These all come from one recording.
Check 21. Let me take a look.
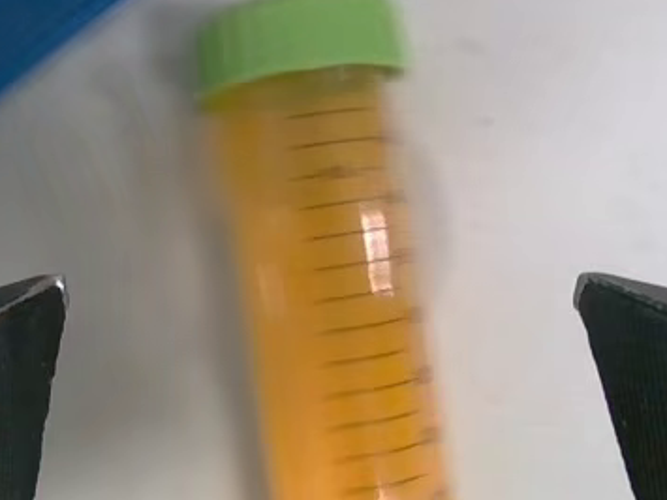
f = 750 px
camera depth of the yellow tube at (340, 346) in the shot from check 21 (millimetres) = 127
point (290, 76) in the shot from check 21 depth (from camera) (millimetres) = 125
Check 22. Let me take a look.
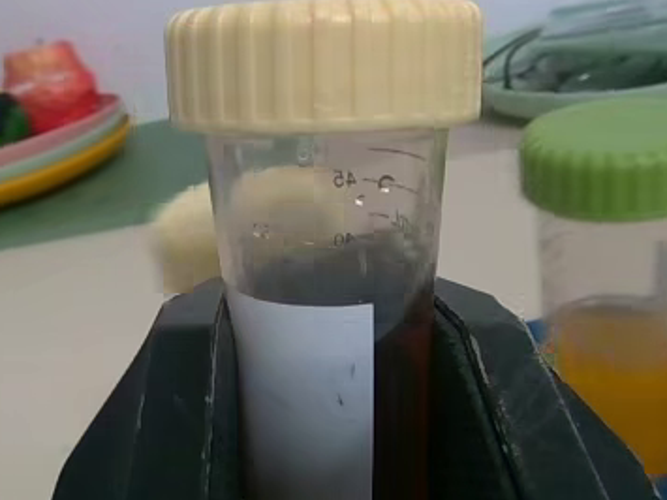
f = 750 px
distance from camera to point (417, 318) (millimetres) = 79
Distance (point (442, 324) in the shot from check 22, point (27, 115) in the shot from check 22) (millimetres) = 534
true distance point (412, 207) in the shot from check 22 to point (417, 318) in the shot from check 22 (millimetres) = 12
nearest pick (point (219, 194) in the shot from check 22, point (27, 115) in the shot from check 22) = point (219, 194) in the shot from check 22
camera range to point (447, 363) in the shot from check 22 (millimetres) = 77
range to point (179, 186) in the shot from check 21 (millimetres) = 139
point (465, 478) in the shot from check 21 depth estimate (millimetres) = 143
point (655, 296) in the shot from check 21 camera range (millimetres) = 90
